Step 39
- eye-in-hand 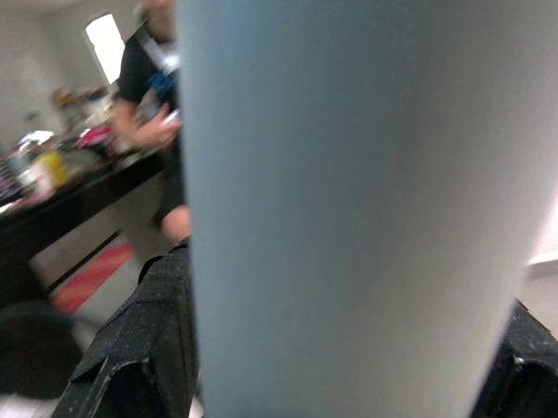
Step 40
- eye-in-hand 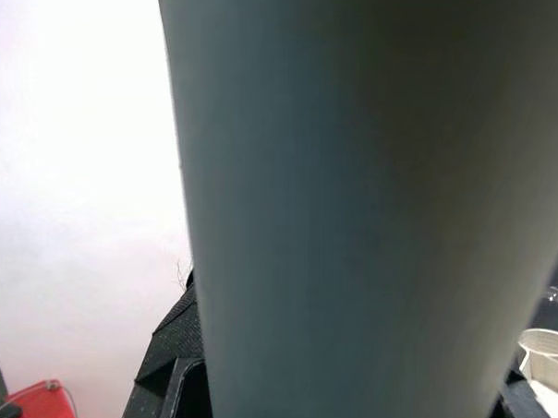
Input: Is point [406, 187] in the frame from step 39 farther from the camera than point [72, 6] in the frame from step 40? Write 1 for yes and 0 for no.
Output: 0
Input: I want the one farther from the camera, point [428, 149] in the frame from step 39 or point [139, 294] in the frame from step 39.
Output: point [139, 294] in the frame from step 39
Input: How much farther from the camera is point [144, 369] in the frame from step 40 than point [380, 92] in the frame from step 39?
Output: 2.8 cm
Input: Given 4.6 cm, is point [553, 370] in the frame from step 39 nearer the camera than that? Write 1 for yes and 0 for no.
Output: 0
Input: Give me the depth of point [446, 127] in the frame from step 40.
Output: approx. 4.3 cm
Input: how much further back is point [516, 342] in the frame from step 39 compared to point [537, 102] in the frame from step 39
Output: approx. 2.2 cm
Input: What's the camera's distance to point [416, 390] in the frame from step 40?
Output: approx. 5.8 cm
